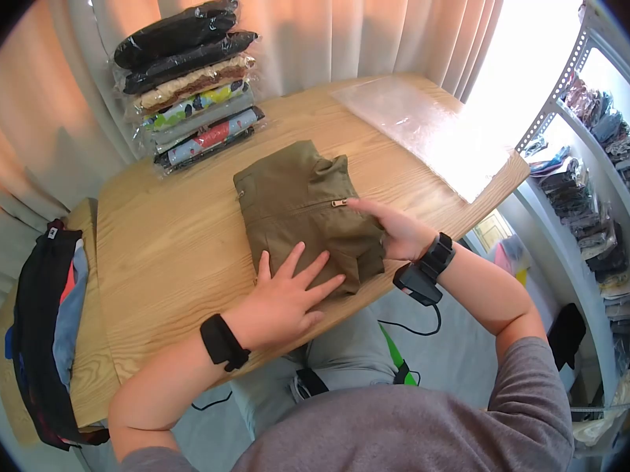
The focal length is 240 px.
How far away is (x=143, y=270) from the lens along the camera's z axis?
14.34 inches

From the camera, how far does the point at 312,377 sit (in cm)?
41.6

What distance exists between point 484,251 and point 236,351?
1288 millimetres

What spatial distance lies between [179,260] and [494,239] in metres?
1.437

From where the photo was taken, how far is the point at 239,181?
406 millimetres

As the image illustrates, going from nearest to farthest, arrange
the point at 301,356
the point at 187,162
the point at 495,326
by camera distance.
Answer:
the point at 495,326
the point at 187,162
the point at 301,356

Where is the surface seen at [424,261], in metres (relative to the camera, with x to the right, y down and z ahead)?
(0.146, 0.033, 0.298)

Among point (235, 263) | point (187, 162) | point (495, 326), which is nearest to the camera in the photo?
point (495, 326)

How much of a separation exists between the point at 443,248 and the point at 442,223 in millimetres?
154

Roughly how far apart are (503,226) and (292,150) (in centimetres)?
137.6

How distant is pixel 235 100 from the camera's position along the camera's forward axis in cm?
42.5

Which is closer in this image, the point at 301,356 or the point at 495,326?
the point at 495,326

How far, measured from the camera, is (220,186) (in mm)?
447

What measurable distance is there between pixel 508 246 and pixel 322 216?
1.256 metres

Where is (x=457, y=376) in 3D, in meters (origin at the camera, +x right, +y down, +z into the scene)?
(0.714, 0.691, 0.899)

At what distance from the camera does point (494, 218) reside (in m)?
1.136

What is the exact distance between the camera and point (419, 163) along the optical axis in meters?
0.495

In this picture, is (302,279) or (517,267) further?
(517,267)

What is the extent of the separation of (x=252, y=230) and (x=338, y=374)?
12.28 inches

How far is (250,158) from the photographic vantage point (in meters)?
0.481

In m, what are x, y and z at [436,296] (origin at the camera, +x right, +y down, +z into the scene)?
(0.163, 0.079, 0.288)

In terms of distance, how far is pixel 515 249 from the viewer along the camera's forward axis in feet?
3.300
